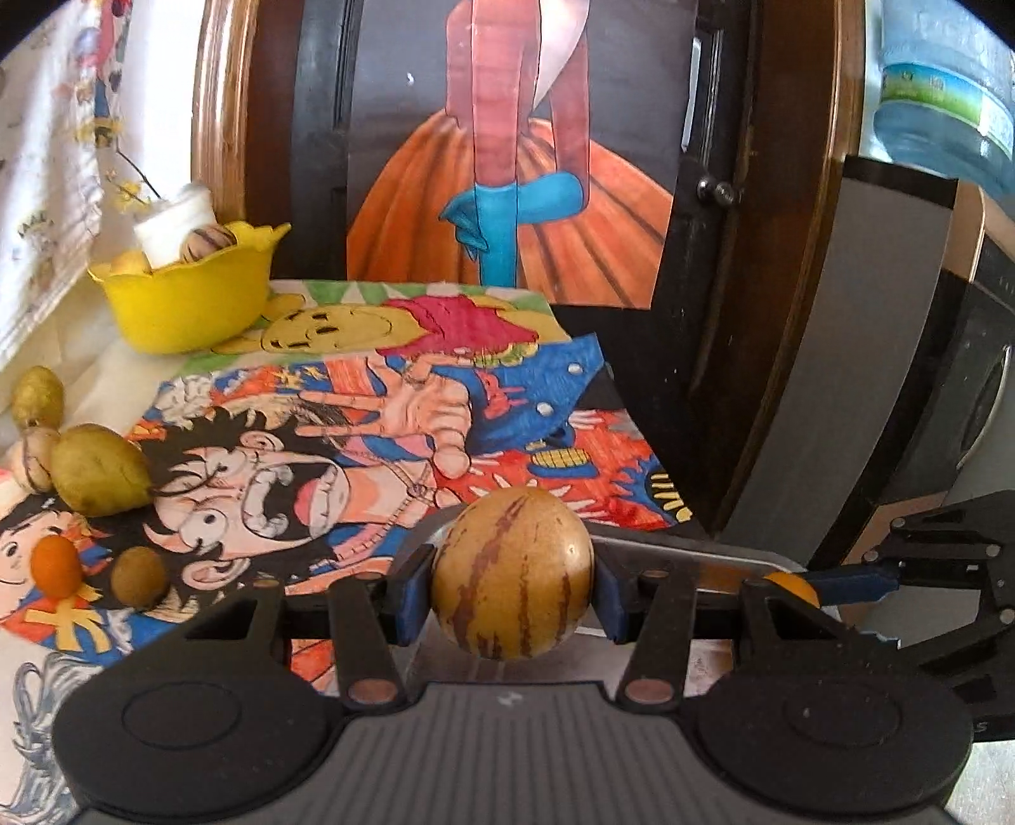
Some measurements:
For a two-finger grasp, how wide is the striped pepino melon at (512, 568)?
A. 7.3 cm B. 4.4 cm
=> B
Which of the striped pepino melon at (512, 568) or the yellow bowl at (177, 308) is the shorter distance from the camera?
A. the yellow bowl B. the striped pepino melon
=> B
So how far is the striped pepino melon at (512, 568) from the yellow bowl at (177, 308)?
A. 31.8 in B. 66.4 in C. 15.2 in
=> C
